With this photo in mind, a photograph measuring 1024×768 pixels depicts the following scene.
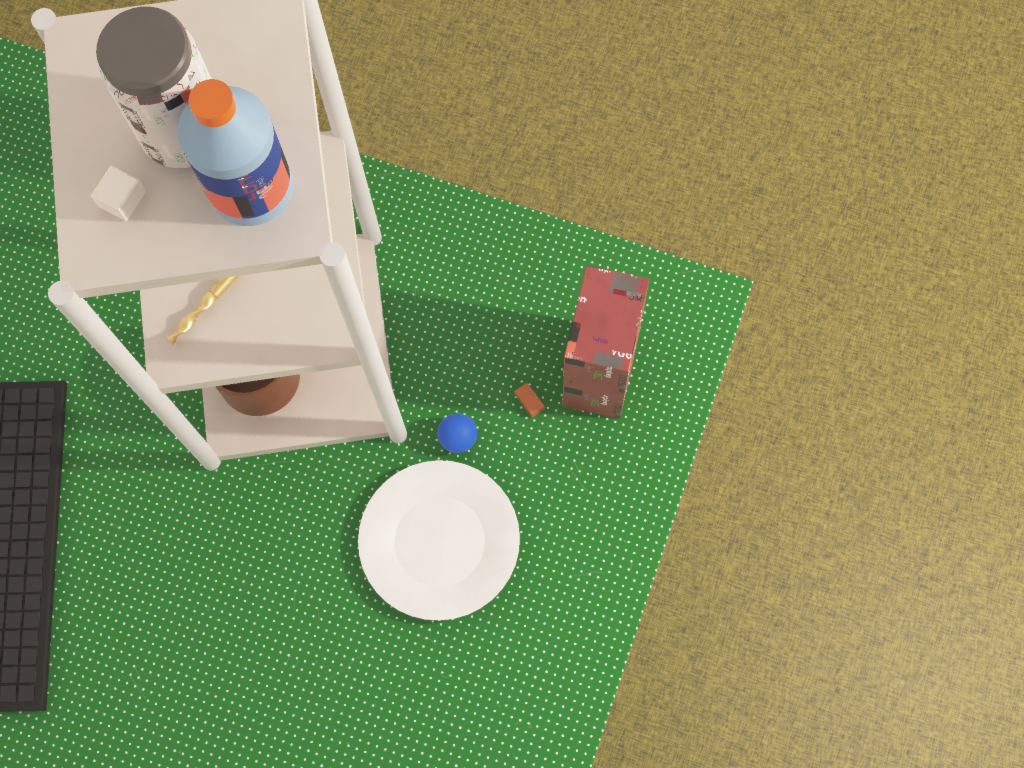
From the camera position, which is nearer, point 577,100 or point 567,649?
point 567,649

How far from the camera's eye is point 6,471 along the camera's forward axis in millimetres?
1670

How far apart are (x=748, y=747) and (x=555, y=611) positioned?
0.876 metres

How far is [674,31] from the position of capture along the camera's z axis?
2.730 meters

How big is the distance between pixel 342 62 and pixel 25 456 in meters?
1.260

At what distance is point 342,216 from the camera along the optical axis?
1458 millimetres

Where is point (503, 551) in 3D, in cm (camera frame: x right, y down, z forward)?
(-0.9, 17.8, 163.5)

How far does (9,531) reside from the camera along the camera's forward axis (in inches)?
64.89

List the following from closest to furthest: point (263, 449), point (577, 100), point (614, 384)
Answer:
point (614, 384), point (263, 449), point (577, 100)

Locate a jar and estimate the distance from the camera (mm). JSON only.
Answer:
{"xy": [151, 76], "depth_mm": 1062}

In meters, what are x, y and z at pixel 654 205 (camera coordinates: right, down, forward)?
(0.245, -0.306, 2.637)

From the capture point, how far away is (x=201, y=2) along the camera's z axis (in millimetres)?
1227

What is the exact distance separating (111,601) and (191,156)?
718 mm

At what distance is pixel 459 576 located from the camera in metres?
1.637

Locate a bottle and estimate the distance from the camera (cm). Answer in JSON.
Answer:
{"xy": [235, 153], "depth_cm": 106.8}

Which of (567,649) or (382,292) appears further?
(382,292)

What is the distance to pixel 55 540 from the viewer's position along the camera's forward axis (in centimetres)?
165.3

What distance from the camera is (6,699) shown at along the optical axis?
1.598 metres

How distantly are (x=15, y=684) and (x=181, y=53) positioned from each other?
0.818m
